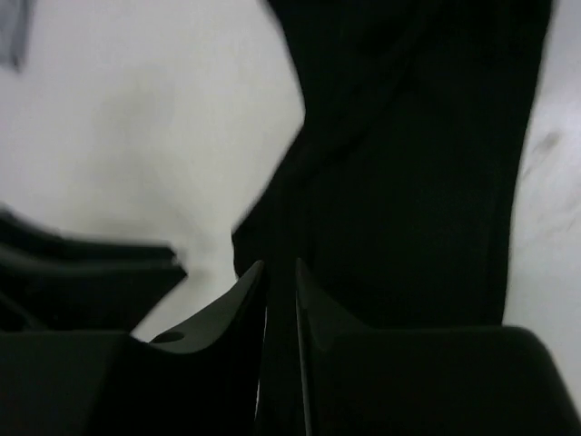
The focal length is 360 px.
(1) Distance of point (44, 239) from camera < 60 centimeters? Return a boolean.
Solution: true
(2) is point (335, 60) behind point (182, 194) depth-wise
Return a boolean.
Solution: false
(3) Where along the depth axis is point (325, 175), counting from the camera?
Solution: 23.0 centimeters
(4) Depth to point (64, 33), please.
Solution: 42.8 centimeters
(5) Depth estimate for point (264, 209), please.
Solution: 25.8 centimeters
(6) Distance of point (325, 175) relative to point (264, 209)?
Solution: 5.4 centimeters
